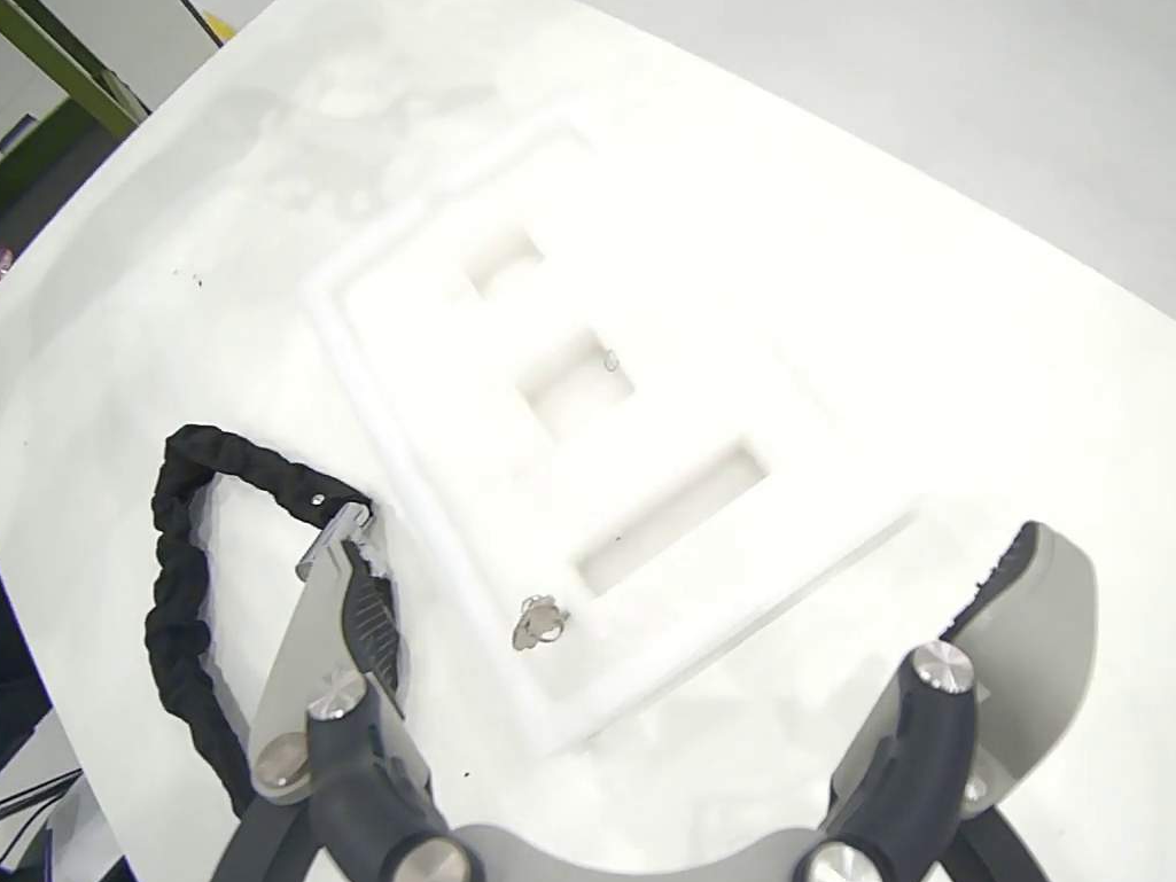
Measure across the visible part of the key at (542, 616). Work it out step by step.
Actual span ≈ 2.4 cm
Edge pixels: (532, 648), (550, 595)
Span in the image = √((550 - 532)² + (648 - 595)²) = 56 px
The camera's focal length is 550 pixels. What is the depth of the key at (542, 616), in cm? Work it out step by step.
Distance = focal length · actual span / span in the image = 550 · 2.4 / 56 = 23.6 cm
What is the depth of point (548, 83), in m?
0.366
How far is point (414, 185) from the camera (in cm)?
36.5
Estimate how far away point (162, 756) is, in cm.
30.7
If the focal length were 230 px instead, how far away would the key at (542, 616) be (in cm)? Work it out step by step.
Distance = focal length · actual span / span in the image = 230 · 2.4 / 56 = 9.9 cm
